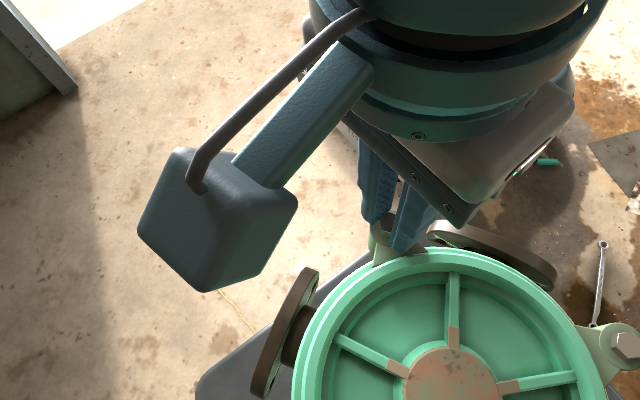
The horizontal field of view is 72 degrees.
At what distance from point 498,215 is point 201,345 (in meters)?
0.784

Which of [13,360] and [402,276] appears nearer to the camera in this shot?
[402,276]

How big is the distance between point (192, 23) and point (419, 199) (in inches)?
56.34

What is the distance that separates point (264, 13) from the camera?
141.1 centimetres

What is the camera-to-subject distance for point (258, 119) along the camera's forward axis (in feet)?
4.106

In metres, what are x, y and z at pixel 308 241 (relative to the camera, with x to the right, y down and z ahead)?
(-0.029, 0.104, 1.097)

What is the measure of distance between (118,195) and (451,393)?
1145mm

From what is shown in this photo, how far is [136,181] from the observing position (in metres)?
1.198

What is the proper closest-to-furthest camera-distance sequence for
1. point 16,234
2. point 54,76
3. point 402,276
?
point 402,276 → point 16,234 → point 54,76

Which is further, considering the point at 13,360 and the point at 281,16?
the point at 281,16

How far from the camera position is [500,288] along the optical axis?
0.253 meters

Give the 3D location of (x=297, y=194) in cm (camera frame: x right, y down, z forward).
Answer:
(-5.9, -1.4, 115.0)

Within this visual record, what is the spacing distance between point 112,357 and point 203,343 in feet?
0.704

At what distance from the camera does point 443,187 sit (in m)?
0.138

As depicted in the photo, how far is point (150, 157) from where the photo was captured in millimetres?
1225

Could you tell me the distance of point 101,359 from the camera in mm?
1017

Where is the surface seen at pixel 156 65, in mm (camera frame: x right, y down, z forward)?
(-507, -417, 1355)

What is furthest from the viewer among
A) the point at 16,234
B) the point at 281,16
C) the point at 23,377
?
the point at 281,16

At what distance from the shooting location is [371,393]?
24.1 centimetres

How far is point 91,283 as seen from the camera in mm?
1092

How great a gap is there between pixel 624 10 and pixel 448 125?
159.8 cm

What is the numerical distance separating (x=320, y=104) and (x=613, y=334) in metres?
0.233

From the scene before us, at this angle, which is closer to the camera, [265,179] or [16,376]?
[265,179]
